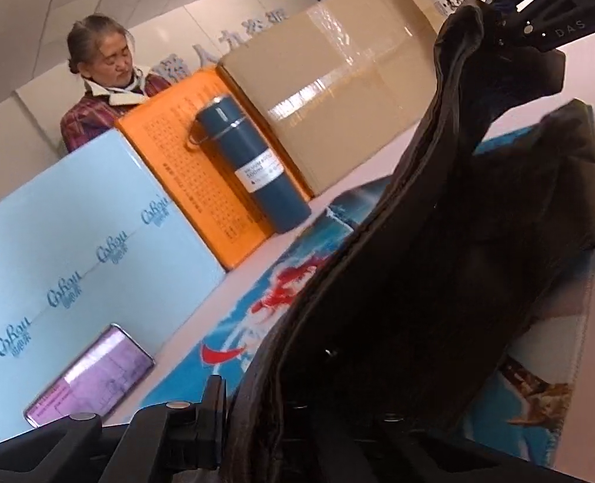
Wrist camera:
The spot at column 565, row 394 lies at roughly 16cm from the camera.
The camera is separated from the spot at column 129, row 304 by 53cm.
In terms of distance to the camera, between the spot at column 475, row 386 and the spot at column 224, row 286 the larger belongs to the spot at column 224, row 286.
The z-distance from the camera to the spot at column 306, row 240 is 58cm.
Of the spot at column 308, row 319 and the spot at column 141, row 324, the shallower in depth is the spot at column 308, row 319.
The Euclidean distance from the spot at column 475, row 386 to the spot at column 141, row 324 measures 45cm.
